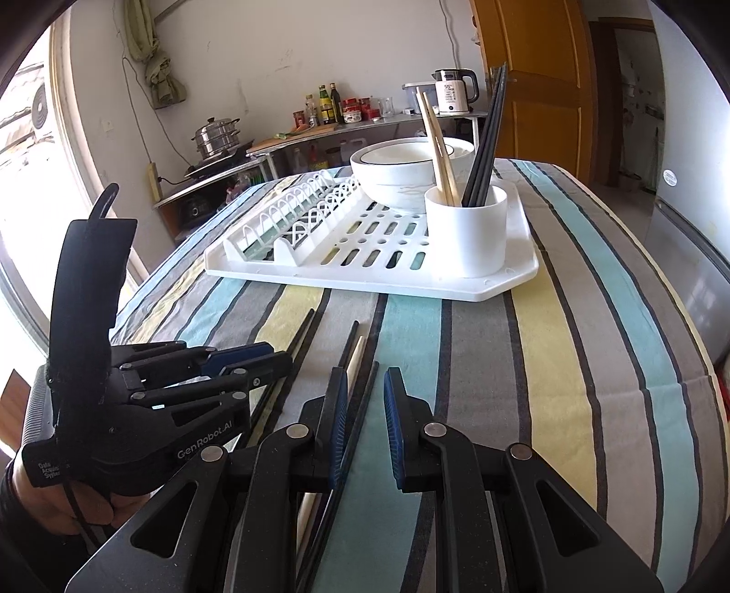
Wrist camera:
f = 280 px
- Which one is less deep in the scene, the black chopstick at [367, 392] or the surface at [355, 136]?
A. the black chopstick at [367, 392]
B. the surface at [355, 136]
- A.
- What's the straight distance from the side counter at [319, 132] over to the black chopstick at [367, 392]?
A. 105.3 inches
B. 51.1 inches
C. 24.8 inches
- B.
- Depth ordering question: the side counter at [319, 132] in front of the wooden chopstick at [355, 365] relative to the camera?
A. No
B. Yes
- A.
